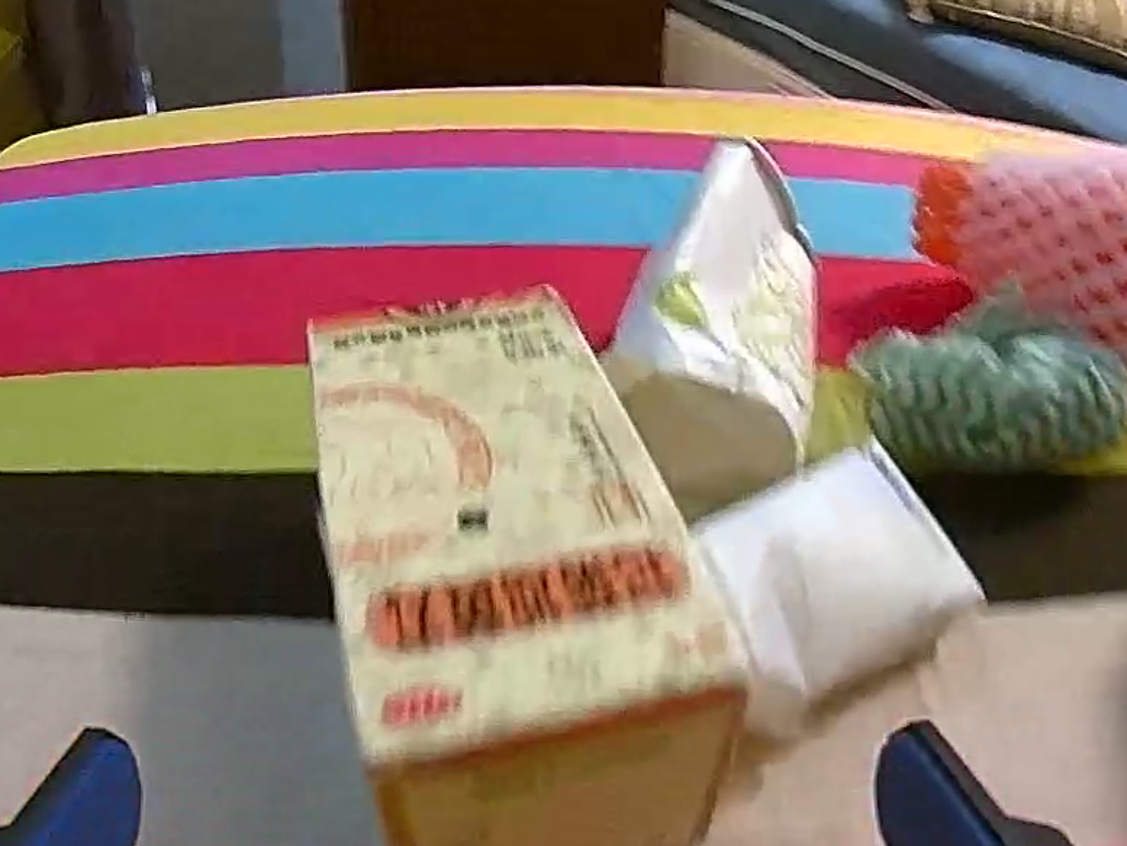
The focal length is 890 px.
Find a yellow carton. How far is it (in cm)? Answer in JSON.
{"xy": [540, 647], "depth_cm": 10.8}
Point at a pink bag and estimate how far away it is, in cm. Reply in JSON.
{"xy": [1111, 241], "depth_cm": 18.4}
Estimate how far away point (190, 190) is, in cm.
32.4
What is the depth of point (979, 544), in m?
0.19
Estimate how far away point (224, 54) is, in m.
1.33
